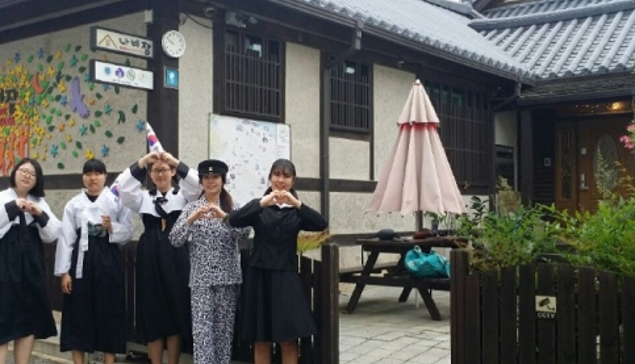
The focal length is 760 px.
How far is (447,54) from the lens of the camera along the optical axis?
36.4 feet

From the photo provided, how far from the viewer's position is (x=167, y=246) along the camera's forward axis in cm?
575

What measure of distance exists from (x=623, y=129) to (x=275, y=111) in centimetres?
786

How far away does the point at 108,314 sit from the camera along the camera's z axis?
5.91 meters

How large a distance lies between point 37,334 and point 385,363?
9.05ft

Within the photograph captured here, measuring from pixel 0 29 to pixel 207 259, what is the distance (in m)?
5.91

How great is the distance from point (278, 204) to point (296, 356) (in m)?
1.07

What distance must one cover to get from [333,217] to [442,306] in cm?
208

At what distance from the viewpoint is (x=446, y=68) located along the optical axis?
12362 mm

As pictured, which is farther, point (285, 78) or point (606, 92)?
point (606, 92)

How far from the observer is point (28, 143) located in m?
9.37

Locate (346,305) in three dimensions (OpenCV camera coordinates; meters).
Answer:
(0.35, 1.48, 9.09)

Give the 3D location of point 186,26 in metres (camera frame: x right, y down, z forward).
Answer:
(-1.43, -1.68, 8.21)

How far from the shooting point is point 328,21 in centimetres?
937

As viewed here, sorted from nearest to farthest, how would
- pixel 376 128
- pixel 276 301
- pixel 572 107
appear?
pixel 276 301 < pixel 376 128 < pixel 572 107

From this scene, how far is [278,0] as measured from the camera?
8190 millimetres

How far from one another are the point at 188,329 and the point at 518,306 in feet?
8.47

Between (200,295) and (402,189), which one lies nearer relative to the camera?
(200,295)

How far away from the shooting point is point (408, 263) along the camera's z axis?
821 centimetres

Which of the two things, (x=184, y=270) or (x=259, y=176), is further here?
(x=259, y=176)

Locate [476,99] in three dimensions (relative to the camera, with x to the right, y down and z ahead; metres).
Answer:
(2.80, -1.46, 13.46)

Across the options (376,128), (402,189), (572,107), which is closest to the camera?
(402,189)

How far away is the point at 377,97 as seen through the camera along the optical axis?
11140mm
